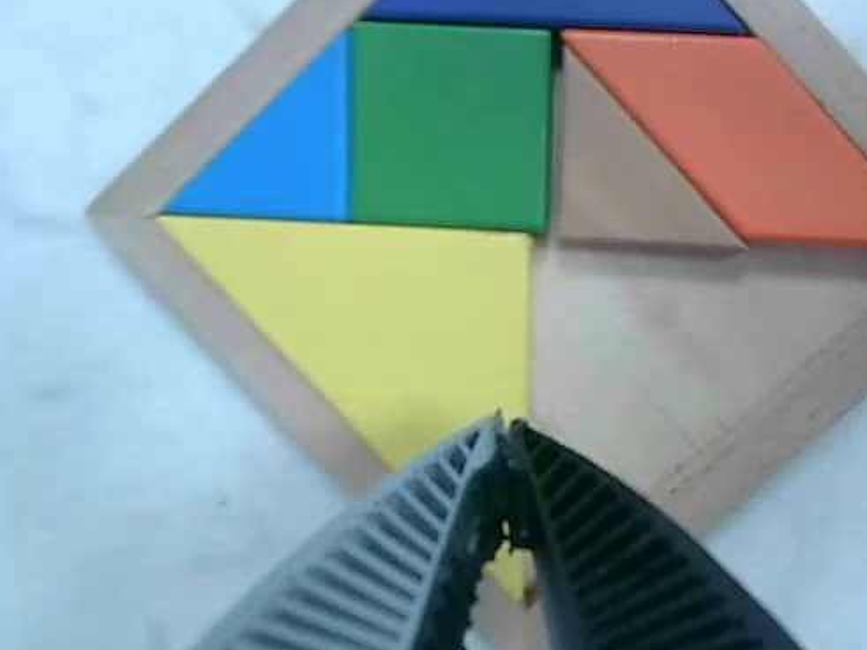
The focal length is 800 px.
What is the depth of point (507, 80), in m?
0.140
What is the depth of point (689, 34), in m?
0.139
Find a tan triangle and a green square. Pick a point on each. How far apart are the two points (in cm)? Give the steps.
Tan triangle: at (624, 193), depth ≈ 14.1 cm
Green square: at (451, 99), depth ≈ 14.1 cm
Offset across the image ≈ 3.5 cm
Depth offset = 14.1 - 14.1 = 0.0 cm
Distance = √(offset across the image² + depth offset²) = √(3.5² + 0.0²) = 3.5 cm
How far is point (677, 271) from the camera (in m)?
0.150
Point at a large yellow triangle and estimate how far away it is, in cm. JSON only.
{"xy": [403, 322], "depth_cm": 14.5}
